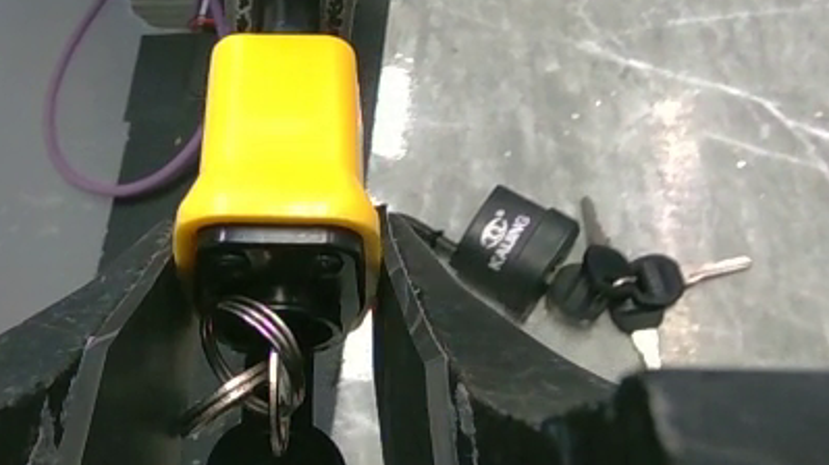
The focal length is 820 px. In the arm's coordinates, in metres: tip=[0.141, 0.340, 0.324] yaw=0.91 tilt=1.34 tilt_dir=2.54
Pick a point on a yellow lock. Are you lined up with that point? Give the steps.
Yellow lock: pixel (281, 154)
Where the gripper would land, going straight down: (283, 231)
Offset right in the image: about 0.010 m
Offset up in the image: about -0.002 m
Image right, in the arm's axes = (cos(yaw), sin(yaw)) = (cos(0.91), sin(0.91)) = (0.614, 0.790)
Image up, in the arm's axes = (-sin(yaw), cos(yaw)) = (-0.790, 0.614)
Move = offset right * image right + offset up * image up = 0.010 * (0.614, 0.790) + (-0.002) * (-0.790, 0.614) = (0.008, 0.007) m
New position = tip + move = (0.141, 0.340) + (0.008, 0.007) = (0.149, 0.347) m
Distance to move = sqrt(0.008^2 + 0.007^2) = 0.011 m
Lined up (within 0.02 m)? 0.011 < 0.02, so yes
